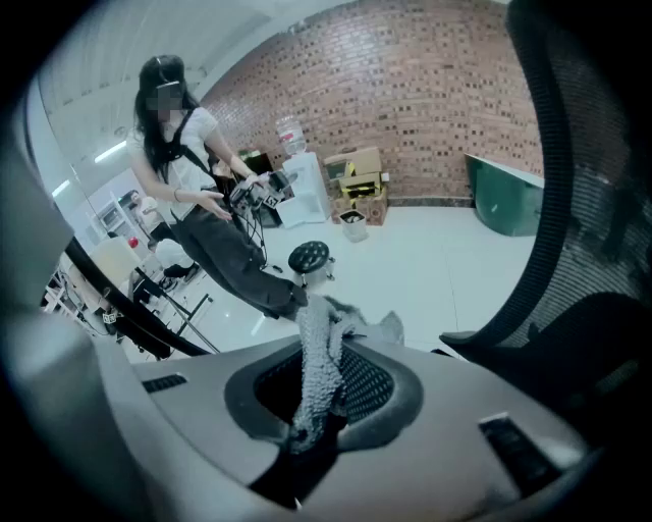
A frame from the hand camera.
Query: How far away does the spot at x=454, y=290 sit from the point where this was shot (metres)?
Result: Looks like 0.921 metres.
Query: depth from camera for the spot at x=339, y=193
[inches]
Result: 71.9 inches, roughly.
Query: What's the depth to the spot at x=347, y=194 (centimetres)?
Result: 165.3 centimetres.
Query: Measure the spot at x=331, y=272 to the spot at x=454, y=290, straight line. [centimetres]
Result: Approximately 100.3 centimetres.
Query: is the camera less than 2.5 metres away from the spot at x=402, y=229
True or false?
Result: True.
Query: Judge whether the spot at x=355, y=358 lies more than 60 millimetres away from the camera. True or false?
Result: True.
